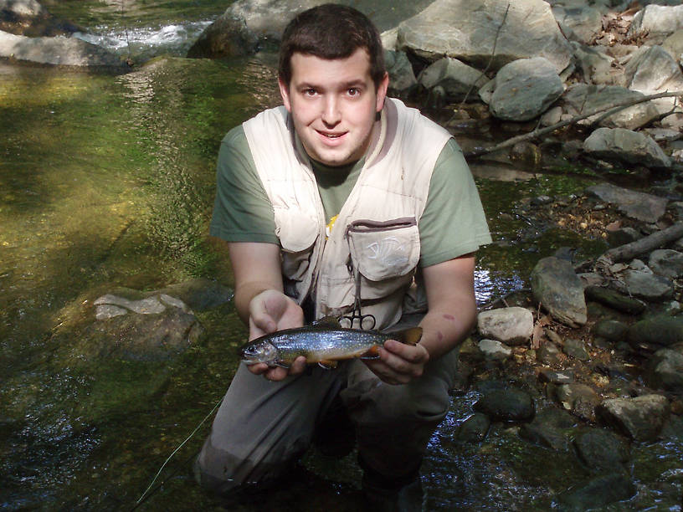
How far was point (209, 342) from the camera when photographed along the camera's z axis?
4.08m

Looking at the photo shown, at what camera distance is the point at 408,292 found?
3.19 m

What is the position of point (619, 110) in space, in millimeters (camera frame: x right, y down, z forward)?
(3519, -1847, 8258)

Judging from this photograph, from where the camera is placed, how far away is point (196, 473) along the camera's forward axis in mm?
3053

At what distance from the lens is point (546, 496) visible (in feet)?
9.82

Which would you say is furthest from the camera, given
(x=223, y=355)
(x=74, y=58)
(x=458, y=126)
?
(x=74, y=58)

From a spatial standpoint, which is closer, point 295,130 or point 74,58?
point 295,130

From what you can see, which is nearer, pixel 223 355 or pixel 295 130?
pixel 295 130

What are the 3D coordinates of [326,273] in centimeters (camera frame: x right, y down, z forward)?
(-7, 8, 306)

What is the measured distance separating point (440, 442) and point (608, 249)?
2811mm

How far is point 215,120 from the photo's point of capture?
838 cm

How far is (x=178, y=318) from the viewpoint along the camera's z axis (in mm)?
4070

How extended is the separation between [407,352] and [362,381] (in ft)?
1.88

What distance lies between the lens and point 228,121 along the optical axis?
833 cm

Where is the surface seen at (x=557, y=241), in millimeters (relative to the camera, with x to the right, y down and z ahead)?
(1854, -126, 5617)

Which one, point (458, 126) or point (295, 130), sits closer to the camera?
point (295, 130)

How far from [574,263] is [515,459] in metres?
2.37

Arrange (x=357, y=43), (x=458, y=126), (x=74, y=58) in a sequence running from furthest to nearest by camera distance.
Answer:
(x=74, y=58) > (x=458, y=126) > (x=357, y=43)

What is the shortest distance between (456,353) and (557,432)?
80cm

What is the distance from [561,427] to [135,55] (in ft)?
38.1

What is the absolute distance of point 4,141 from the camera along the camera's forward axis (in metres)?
7.11

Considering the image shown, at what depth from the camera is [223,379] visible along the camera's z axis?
3764 mm

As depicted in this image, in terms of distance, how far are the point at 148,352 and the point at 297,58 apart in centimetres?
201
